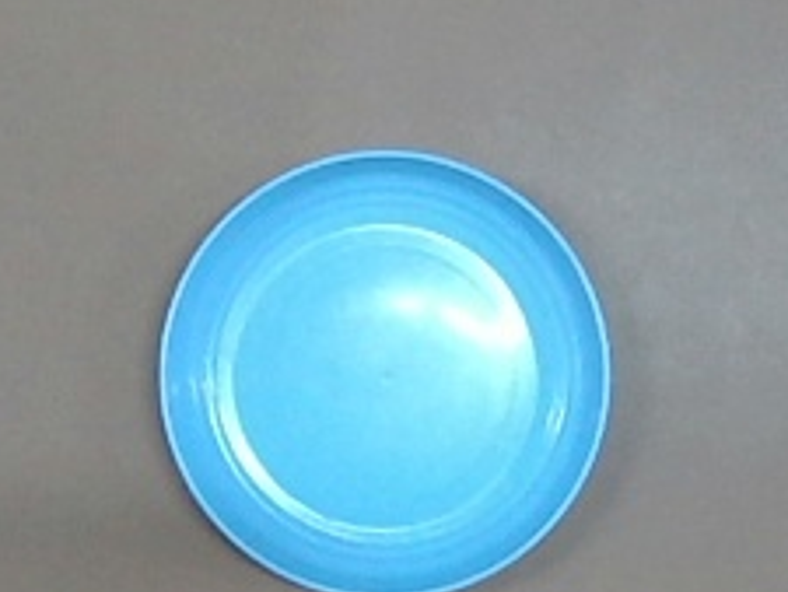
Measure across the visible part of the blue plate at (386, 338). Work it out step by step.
Physical size: about 19.8 cm
Edge pixels: (162, 374), (607, 374)
Size in the image = 607 - 162 = 445 px
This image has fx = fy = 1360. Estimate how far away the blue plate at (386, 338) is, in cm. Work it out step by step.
Distance = focal length * physical size / size in the image = 1360 * 19.8 / 445 = 60.5 cm
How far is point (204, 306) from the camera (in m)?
0.603
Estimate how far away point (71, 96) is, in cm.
61.3
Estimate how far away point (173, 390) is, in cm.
60.3
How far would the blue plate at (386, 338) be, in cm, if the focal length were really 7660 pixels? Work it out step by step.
Distance = focal length * physical size / size in the image = 7660 * 19.8 / 445 = 340.8 cm
